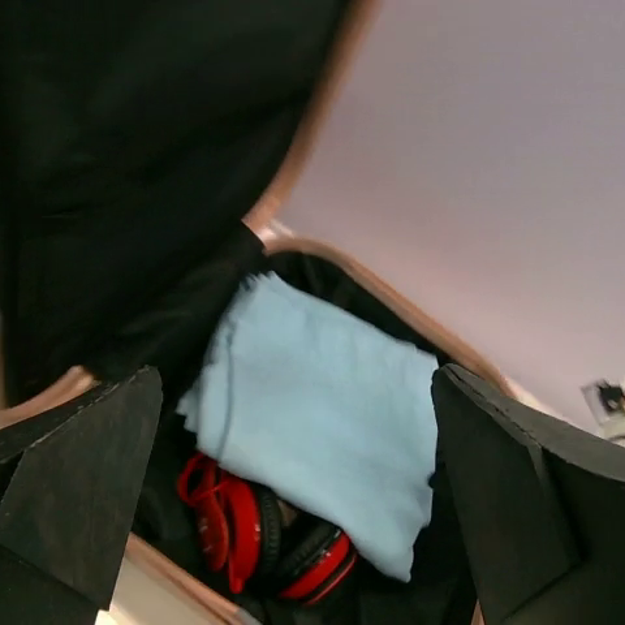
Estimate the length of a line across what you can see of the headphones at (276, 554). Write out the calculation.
Real span ≈ 14.3 cm
Endpoints: (193, 508), (335, 587)
Apparent span = √((335 − 193)² + (587 − 508)²) = 162 px
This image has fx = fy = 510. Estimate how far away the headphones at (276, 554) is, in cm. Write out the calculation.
Distance from the camera = focal length × real span / apparent span = 510 × 14.3 / 162 = 45.0 cm
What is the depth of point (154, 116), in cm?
28.4
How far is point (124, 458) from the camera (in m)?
0.123
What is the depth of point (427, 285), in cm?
77.9
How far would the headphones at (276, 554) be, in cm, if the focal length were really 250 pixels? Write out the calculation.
Distance from the camera = focal length × real span / apparent span = 250 × 14.3 / 162 = 22.1 cm
